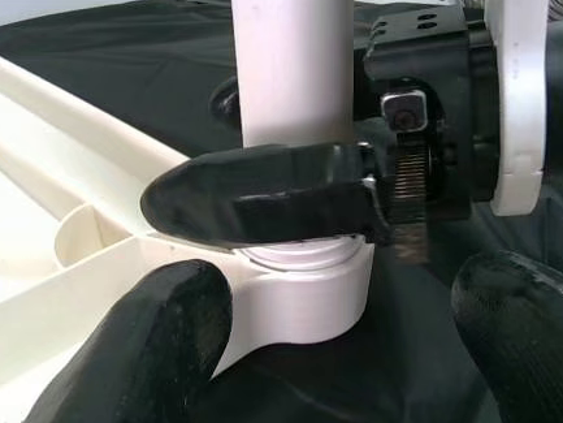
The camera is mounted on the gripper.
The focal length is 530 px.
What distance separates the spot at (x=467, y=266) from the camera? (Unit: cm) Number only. 9.3
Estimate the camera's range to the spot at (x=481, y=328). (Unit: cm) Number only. 8.6
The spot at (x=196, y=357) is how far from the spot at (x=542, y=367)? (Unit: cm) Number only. 5.0
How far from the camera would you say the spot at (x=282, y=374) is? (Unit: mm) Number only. 187
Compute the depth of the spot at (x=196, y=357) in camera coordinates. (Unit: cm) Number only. 8.0
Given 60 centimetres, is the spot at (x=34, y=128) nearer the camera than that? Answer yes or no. yes
